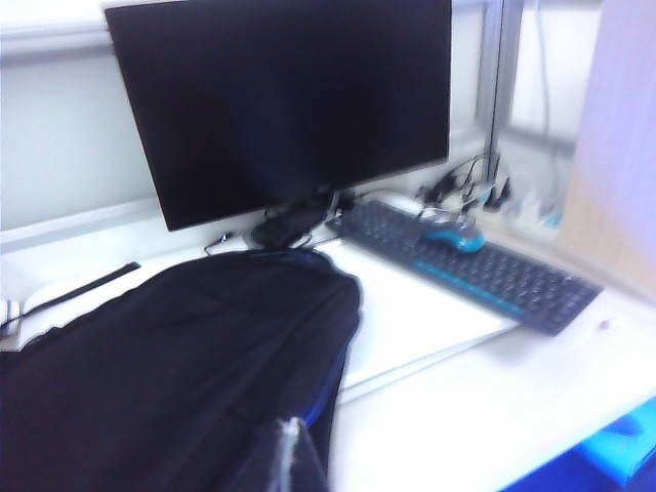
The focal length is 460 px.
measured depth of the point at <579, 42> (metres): 0.836
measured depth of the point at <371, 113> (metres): 0.798
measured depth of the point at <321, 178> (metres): 0.818
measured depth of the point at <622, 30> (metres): 0.646
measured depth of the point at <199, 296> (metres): 0.561
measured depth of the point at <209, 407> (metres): 0.439
